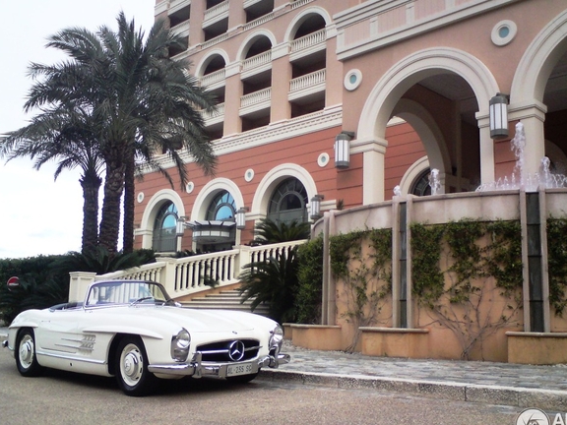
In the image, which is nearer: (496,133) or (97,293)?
(97,293)

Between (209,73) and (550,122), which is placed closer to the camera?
(550,122)

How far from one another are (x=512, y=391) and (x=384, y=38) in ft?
34.4

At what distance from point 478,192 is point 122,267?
32.8 feet

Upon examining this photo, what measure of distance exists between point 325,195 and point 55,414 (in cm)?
1773

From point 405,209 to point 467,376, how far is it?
344 cm

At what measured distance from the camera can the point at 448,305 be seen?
8942 millimetres

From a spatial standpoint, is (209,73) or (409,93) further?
(209,73)

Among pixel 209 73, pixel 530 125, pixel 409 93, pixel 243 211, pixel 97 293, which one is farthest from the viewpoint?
pixel 209 73

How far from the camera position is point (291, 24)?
2573cm

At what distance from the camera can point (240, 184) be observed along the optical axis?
2645 cm

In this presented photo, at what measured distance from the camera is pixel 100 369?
6.39 m

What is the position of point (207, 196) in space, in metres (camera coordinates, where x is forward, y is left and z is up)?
(28.20, 3.54, 0.75)

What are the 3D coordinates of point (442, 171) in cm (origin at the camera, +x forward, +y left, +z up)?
(1661, -438, 112)

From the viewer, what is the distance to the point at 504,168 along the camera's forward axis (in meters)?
11.9

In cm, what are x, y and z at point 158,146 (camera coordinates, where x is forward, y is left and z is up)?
(1914, 392, 209)

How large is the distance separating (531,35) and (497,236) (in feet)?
17.5

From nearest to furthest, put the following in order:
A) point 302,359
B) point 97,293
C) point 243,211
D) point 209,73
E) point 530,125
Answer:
point 97,293
point 302,359
point 530,125
point 243,211
point 209,73

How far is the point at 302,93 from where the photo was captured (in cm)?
2451

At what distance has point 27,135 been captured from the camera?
16872 mm

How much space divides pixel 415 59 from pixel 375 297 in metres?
6.40

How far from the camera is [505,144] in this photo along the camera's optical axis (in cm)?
1199

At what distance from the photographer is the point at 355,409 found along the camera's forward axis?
5.24 metres
